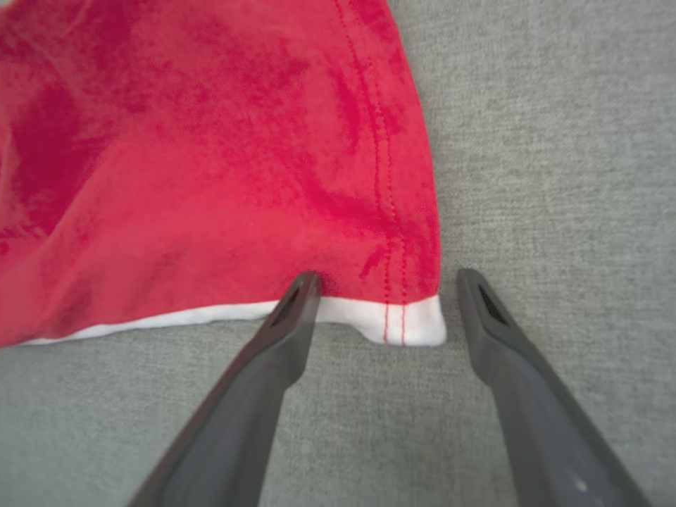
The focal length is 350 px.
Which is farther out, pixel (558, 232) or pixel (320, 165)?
pixel (320, 165)
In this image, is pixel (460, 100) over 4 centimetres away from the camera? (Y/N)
Y.
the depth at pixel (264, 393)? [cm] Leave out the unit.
7.3
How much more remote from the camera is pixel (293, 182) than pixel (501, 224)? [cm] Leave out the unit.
2.7
